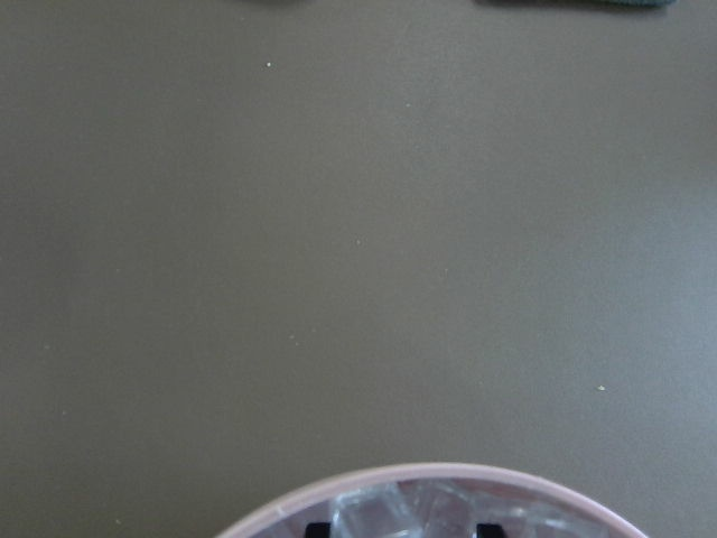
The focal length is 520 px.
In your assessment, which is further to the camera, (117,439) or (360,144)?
(360,144)

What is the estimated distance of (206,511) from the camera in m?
0.21

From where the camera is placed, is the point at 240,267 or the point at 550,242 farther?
the point at 550,242

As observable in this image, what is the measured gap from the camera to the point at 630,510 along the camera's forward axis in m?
0.25

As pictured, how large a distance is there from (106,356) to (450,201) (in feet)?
0.56

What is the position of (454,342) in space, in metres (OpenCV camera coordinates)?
(0.045, 0.035, 0.245)

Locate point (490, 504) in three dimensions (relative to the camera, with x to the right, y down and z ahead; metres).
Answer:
(0.041, 0.074, 0.161)

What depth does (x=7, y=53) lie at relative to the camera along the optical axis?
229 millimetres

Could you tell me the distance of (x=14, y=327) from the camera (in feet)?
0.69

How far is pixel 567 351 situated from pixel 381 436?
10.2cm

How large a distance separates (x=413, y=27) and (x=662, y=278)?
18.6cm

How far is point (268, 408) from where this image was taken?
0.734 ft

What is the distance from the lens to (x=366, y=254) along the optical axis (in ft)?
0.80

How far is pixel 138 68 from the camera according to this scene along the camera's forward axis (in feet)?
0.78

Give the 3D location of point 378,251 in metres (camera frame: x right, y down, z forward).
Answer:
(0.009, -0.008, 0.246)

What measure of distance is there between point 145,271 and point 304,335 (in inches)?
2.92

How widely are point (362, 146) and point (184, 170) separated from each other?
84mm

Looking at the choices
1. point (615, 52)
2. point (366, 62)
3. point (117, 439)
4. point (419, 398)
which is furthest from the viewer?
point (615, 52)

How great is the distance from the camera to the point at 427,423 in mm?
236

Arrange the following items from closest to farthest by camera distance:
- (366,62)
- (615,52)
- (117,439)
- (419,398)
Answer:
(117,439) → (419,398) → (366,62) → (615,52)

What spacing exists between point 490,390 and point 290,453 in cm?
9.6

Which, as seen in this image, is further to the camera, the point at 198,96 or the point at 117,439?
the point at 198,96

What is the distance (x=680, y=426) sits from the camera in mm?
260
